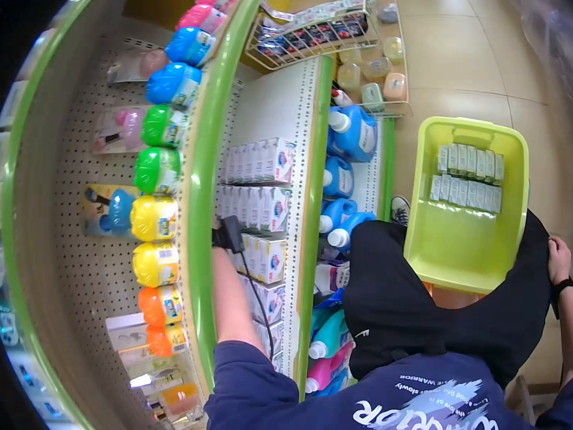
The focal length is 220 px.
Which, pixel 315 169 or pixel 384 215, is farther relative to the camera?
pixel 384 215

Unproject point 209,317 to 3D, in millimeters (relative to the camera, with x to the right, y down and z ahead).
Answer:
(-118, 147, 286)

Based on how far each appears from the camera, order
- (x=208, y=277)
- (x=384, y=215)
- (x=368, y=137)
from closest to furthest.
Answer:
(x=208, y=277)
(x=368, y=137)
(x=384, y=215)

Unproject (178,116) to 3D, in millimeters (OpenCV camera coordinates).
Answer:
(-167, -148, 281)

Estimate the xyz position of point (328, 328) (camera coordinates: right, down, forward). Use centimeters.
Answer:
(12.7, 36.5, 63.3)

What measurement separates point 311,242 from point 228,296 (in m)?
0.232

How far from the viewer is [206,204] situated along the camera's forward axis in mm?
276

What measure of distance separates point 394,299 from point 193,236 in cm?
36.7

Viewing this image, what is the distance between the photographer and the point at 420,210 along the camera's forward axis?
76.1 cm

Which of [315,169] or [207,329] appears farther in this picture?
[315,169]

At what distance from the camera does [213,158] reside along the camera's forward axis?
27.9 centimetres

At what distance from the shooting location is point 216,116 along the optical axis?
0.274m

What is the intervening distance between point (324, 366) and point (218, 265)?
60.0 cm

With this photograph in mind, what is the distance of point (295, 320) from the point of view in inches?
20.17

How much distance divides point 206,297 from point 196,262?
2.12 inches

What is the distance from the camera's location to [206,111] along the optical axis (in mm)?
275

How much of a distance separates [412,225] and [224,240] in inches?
20.07

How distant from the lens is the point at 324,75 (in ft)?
1.556

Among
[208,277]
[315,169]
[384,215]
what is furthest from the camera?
[384,215]

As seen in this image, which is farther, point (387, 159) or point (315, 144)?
point (387, 159)

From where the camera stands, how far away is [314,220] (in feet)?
1.628

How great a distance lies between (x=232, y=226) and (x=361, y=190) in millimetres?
564

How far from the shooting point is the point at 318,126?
0.489 m
